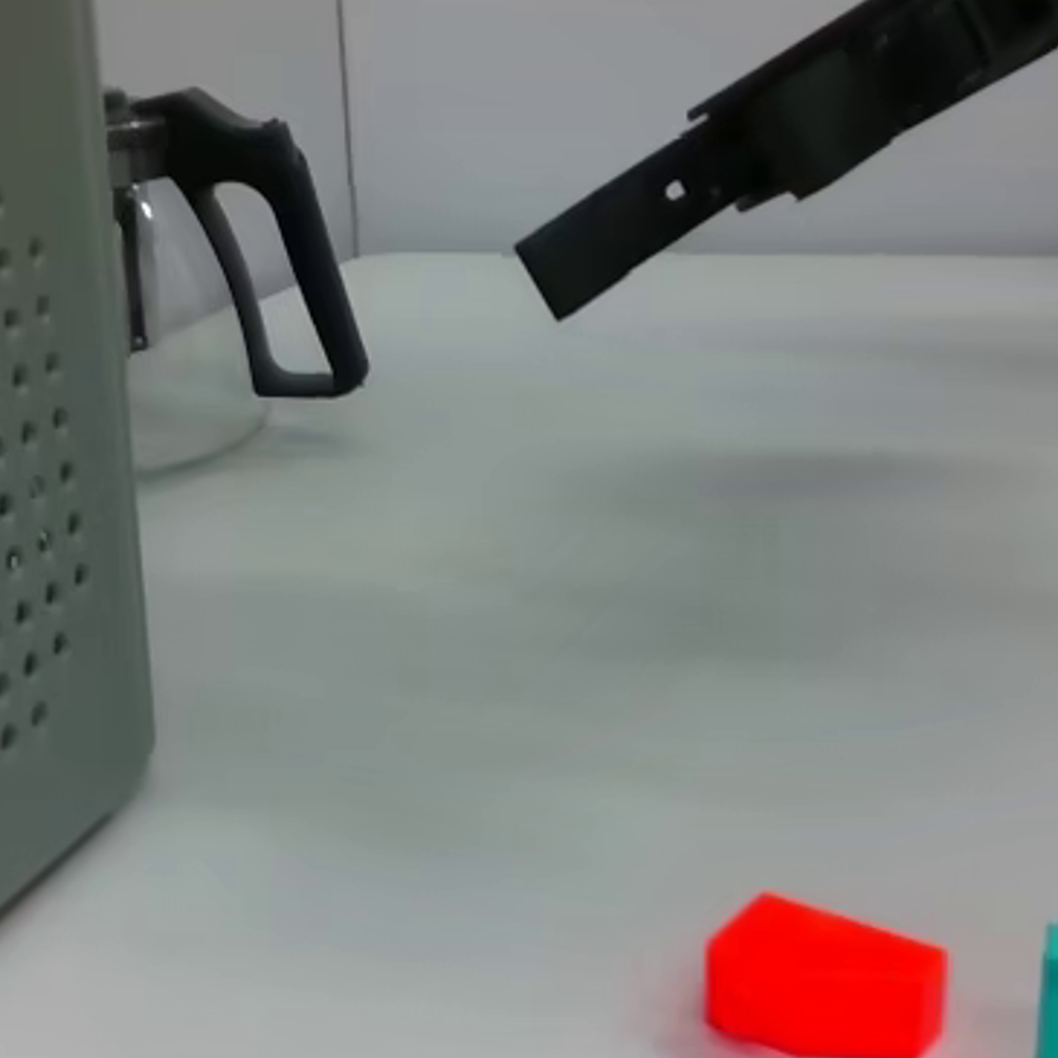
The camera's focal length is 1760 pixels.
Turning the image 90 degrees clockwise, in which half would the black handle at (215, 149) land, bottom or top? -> top
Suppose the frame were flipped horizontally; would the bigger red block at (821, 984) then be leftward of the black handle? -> yes
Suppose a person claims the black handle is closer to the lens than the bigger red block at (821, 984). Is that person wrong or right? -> wrong
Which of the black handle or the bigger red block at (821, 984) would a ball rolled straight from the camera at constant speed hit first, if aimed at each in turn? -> the bigger red block
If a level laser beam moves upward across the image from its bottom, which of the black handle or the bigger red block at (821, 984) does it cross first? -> the bigger red block
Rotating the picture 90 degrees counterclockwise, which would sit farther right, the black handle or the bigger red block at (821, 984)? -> the bigger red block
